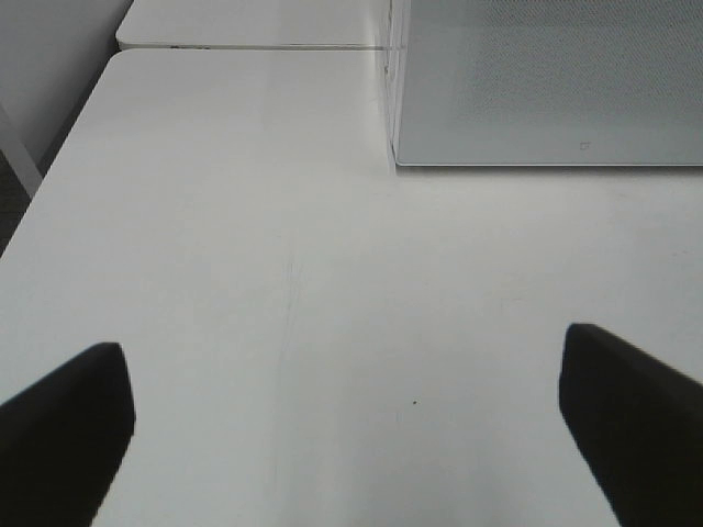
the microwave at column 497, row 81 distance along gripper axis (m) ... 0.36
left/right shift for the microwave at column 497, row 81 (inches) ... 5 right
